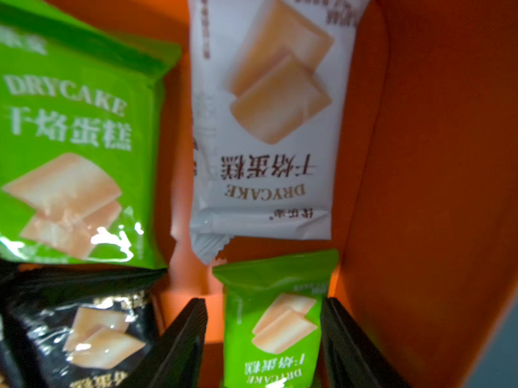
The hand-frame displacement from the fingertips to the orange storage box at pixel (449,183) is 4.6 centimeters right, 6.4 centimeters up and 1.0 centimeters back.
To reach the green packet at pixel (63,86), the hand has to go left.
Aligning the fingers with the green packet at pixel (63,86), as seen in the wrist camera, takes a vertical move of 8.5 centimeters up.
